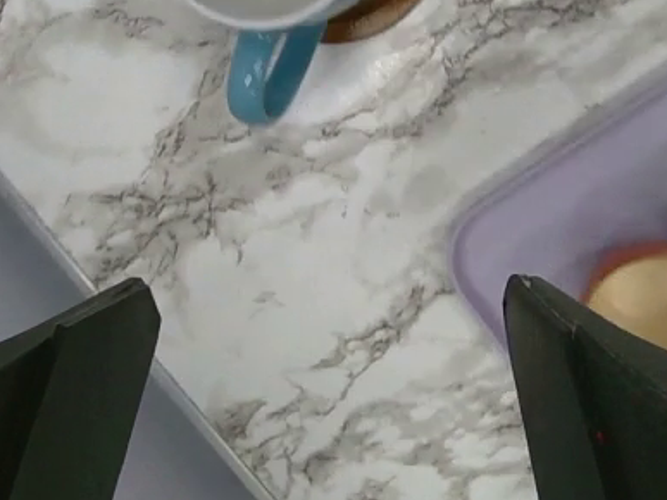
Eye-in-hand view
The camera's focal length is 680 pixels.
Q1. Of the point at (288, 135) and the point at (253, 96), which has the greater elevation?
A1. point at (253, 96)

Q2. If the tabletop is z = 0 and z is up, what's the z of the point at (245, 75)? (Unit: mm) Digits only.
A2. 97

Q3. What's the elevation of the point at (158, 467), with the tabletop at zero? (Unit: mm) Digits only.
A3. 17

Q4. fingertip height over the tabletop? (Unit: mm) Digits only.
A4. 199

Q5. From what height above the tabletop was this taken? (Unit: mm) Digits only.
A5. 332

